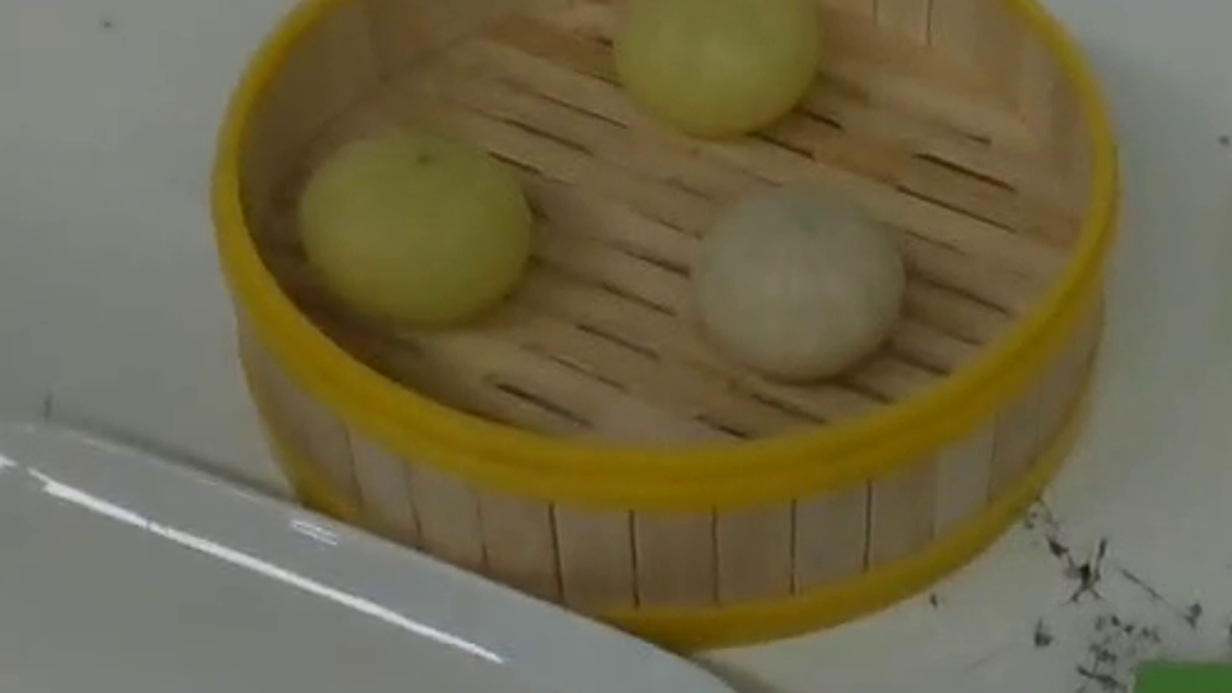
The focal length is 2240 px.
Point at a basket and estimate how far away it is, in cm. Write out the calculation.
Position in the image: (713, 503)
Opposite edges: (223, 262), (1104, 262)
Span in the image = 1104 − 223 = 881 px
Actual span ≈ 20.8 cm
Depth = focal length × actual span ÷ span in the image = 2240 × 20.8 ÷ 881 = 52.9 cm
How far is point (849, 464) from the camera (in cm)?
49.8
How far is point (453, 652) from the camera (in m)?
0.521
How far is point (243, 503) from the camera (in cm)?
53.5
